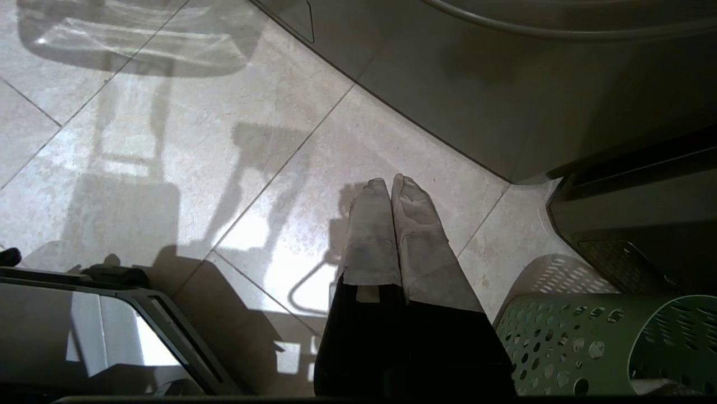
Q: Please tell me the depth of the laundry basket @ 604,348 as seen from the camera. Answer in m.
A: Depth: 0.349 m.
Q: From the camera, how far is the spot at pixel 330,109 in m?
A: It's roughly 0.657 m from the lens.
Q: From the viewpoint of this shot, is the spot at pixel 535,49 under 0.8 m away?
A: Yes
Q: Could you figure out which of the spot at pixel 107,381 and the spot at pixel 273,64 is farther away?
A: I'd go with the spot at pixel 273,64.
